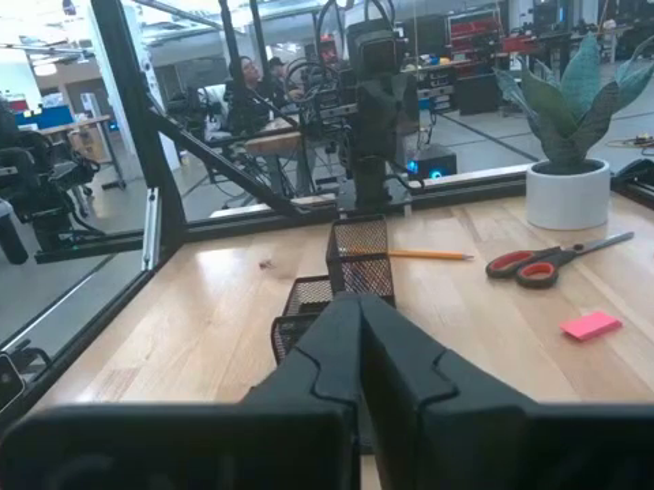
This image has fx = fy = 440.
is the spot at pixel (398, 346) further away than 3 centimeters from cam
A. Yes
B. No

A

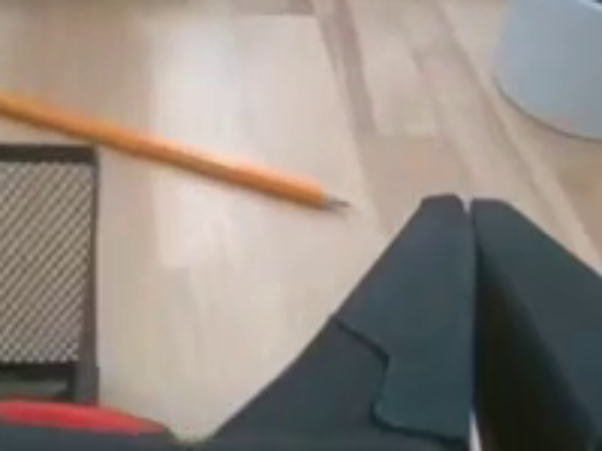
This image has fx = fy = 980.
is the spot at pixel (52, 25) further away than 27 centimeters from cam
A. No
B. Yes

B

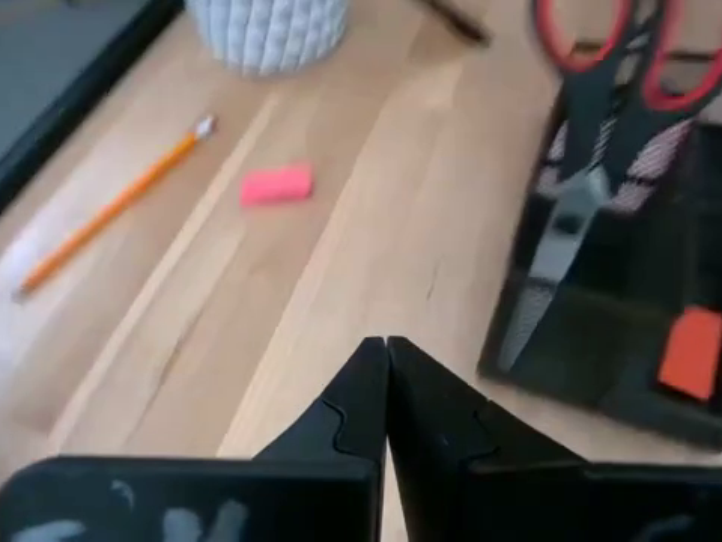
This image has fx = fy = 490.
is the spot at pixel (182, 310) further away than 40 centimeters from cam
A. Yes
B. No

B

